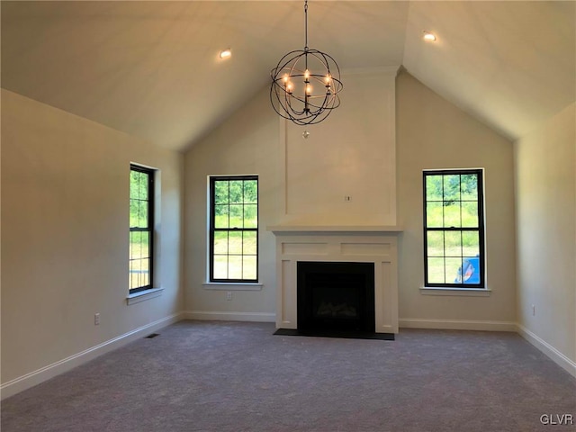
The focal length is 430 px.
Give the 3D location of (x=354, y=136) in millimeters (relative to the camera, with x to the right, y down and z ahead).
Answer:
(877, -1056, 5758)

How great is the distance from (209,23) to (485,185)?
12.9ft

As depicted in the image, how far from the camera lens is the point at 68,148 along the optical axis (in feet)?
13.6

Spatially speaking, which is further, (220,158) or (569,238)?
(220,158)

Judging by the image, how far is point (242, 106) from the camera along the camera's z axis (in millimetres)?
6273

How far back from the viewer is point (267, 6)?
4160mm

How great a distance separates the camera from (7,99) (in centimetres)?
347

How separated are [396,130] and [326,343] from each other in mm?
2946

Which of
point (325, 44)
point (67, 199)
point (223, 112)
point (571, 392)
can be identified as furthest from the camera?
point (223, 112)

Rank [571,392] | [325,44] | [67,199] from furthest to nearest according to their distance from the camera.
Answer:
[325,44], [67,199], [571,392]

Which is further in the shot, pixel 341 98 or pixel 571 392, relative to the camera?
pixel 341 98

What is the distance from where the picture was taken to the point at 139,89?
447cm

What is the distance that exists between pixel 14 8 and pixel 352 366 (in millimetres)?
3949

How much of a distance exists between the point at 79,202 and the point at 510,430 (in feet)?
13.4

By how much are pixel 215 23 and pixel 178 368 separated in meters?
3.32

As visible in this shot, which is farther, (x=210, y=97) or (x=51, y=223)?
(x=210, y=97)

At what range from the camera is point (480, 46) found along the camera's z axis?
3824mm

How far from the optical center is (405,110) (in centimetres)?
586

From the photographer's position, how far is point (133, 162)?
204 inches

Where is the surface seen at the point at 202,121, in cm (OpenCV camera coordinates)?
(-117, -128, 590)

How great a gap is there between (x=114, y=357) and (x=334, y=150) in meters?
3.60

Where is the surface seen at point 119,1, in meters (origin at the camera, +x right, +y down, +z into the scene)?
(-1.29, -1.64, 3.32)

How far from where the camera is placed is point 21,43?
318cm
